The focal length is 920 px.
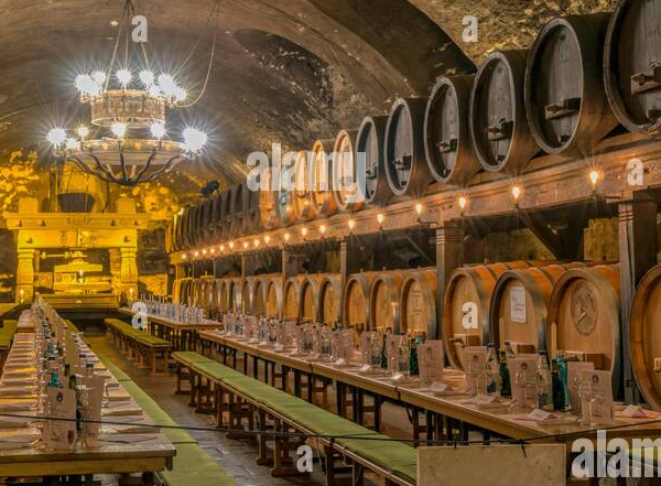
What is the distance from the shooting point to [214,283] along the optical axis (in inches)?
629

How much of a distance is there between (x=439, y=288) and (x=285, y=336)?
147 centimetres

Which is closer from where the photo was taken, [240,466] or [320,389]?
[240,466]

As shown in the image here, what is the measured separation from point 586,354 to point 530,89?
5.36 feet

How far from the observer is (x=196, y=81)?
620 inches

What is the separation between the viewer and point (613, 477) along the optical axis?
505 centimetres

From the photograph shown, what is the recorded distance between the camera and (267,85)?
14.3m

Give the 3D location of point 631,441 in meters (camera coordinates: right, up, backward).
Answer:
(1.24, -0.82, -3.87)

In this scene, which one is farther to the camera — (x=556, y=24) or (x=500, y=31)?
(x=500, y=31)

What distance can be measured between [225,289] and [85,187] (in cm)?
1302

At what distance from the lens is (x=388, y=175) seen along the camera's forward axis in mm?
7686

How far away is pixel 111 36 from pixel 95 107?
2.06m

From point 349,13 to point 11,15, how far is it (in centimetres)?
455

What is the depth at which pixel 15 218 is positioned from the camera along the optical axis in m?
25.5

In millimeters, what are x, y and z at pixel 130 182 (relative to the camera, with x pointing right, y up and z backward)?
(-3431, 1038, -15724)

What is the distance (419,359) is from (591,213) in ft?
7.90

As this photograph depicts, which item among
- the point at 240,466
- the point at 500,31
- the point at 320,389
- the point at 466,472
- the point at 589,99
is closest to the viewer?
the point at 466,472

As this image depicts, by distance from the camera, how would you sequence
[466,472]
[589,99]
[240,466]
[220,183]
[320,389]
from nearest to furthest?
1. [466,472]
2. [589,99]
3. [240,466]
4. [320,389]
5. [220,183]

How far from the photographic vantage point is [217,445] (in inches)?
274

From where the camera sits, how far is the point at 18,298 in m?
26.0

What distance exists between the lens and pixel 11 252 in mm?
25887

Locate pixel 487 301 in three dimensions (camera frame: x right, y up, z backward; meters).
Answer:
(1.01, -0.37, -5.99)
